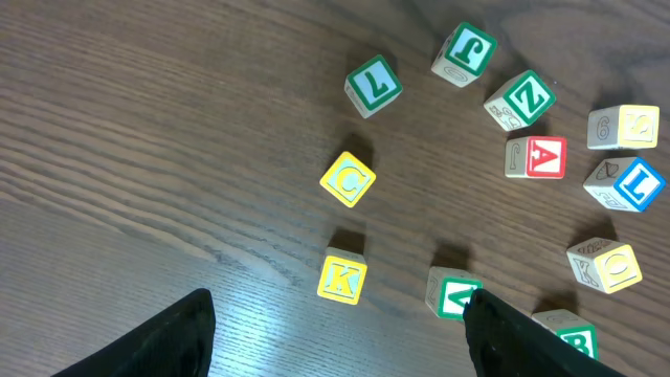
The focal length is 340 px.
From the image, the width of the yellow cube near (x=348, y=179) is estimated at 30mm.
From the viewpoint of this photo, the yellow cube near (x=348, y=179) is 240mm away.
